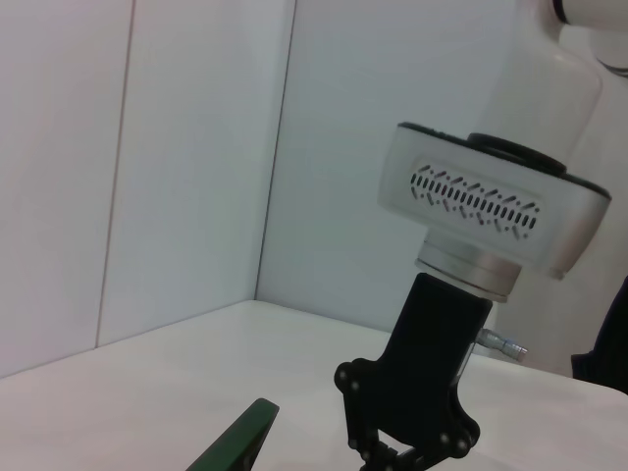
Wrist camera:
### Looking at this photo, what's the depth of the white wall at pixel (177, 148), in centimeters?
roughly 77.3 cm

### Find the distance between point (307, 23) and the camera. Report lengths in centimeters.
roughly 100.9 cm

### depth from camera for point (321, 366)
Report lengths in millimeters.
roughly 760 mm

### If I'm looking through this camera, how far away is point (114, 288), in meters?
roughly 0.705 m

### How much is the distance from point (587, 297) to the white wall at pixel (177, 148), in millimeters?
roughly 931 mm

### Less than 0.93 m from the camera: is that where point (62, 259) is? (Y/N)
Y

